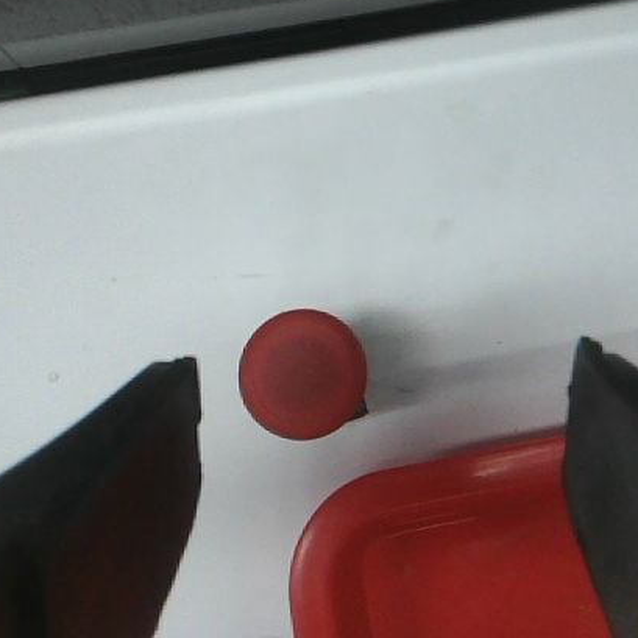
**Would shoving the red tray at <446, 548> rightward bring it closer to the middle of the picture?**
No

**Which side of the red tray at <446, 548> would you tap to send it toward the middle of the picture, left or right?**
Right

